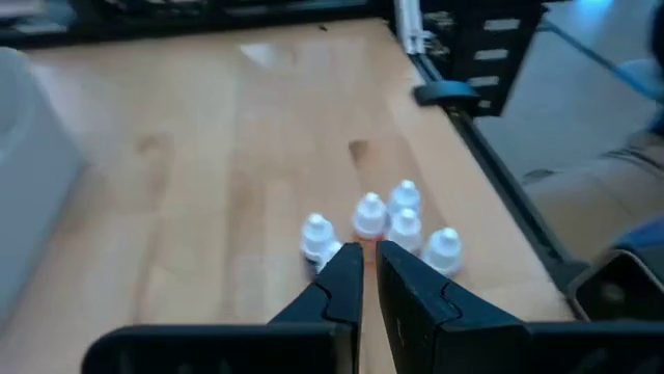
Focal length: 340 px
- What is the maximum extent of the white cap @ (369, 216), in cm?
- around 2.5 centimetres
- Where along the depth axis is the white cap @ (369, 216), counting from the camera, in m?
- around 0.170 metres
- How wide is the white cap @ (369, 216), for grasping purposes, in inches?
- around 0.6 inches
